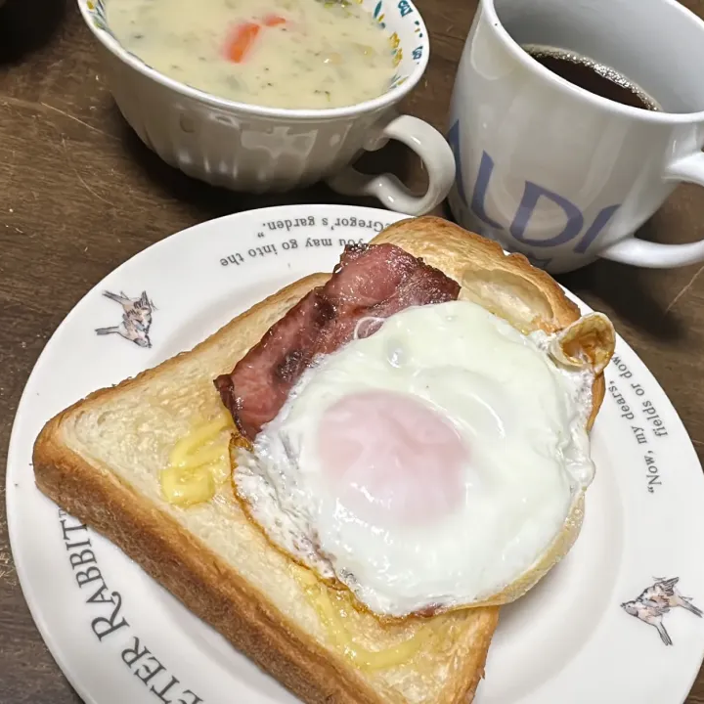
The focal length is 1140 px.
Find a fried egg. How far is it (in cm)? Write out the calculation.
Pixel: (424, 459)
Edge pixels: (260, 526), (589, 391)
Apparent size = sqrt((589 - 260)^2 + (526 - 391)^2) = 356 px
True size ≈ 9.2 cm
Depth = focal length * true size / apparent size = 1140 * 9.2 / 356 = 29.5 cm
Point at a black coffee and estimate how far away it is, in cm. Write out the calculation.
Pixel: (592, 76)
Edge pixels: (522, 45), (660, 109)
Apparent size = sqrt((660 - 522)^2 + (109 - 45)^2) = 152 px
True size ≈ 5.0 cm
Depth = focal length * true size / apparent size = 1140 * 5.0 / 152 = 37.5 cm
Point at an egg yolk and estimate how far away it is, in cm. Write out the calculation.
Pixel: (391, 459)
Edge pixels: (323, 416), (462, 500)
Apparent size = sqrt((462 - 323)^2 + (500 - 416)^2) = 162 px
True size ≈ 4.2 cm
Depth = focal length * true size / apparent size = 1140 * 4.2 / 162 = 29.6 cm
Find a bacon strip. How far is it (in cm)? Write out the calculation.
Pixel: (327, 326)
Edge pixels: (225, 404), (418, 259)
Apparent size = sqrt((418 - 225)^2 + (404 - 259)^2) = 241 px
True size ≈ 6.6 cm
Depth = focal length * true size / apparent size = 1140 * 6.6 / 241 = 31.2 cm
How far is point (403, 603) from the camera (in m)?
0.282
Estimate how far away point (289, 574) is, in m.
0.293
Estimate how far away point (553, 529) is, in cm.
29.5
